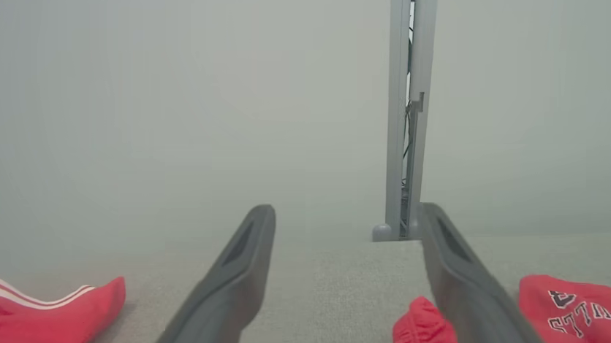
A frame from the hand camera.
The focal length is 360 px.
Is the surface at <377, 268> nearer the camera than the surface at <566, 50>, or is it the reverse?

The surface at <377, 268>.

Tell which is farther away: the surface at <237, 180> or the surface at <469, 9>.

The surface at <237, 180>.

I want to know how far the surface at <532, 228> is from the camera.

69.7cm.

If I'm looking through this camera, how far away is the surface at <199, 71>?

64.4cm.

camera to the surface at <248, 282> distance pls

8.0cm.

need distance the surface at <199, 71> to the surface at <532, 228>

71.9cm.

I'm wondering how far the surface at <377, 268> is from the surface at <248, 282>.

32.2cm.

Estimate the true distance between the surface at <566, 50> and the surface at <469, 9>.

19.1cm.

